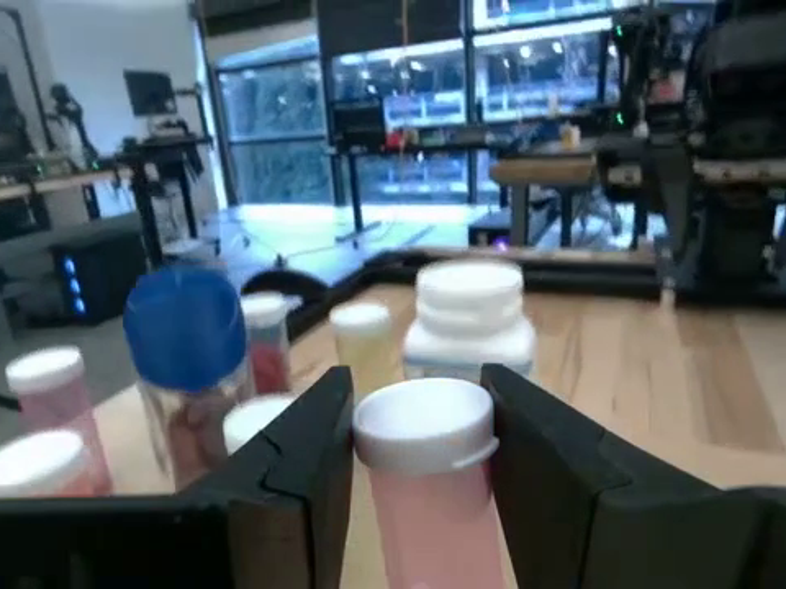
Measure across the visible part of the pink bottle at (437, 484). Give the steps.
Real span ≈ 2.2 cm
Opposite edges: (370, 487), (488, 482)
Span in the image = √((488 - 370)² + (487 - 482)²) = 118 px
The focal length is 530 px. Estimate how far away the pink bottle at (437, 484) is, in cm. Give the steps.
Distance from the camera = focal length × real span / span in the image = 530 × 2.2 / 118 = 9.9 cm
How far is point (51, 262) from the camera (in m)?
3.011
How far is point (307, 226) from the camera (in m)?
4.249
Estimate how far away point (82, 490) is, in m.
0.153
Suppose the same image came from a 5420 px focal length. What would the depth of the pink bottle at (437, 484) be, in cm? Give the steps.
Distance from the camera = focal length × real span / span in the image = 5420 × 2.2 / 118 = 101.1 cm
